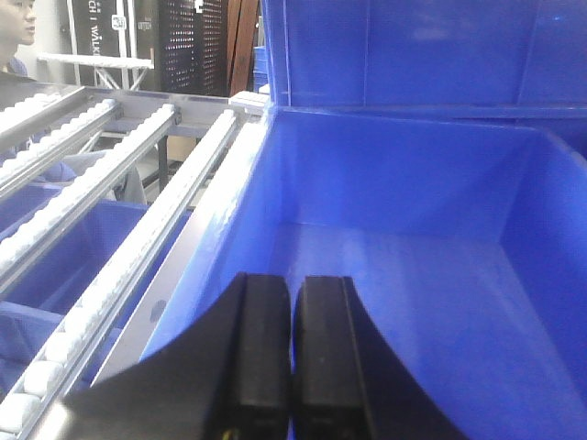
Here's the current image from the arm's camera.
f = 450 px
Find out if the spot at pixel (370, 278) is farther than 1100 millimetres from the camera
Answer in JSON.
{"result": false}
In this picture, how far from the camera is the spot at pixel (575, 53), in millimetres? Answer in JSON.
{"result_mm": 543}
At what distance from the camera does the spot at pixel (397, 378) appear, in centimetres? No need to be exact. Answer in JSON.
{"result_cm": 8}
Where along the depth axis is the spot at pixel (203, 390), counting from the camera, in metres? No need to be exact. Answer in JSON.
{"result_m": 0.07}
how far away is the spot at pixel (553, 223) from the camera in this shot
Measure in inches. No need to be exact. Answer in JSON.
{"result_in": 20}
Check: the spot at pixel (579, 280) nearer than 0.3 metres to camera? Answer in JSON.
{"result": false}
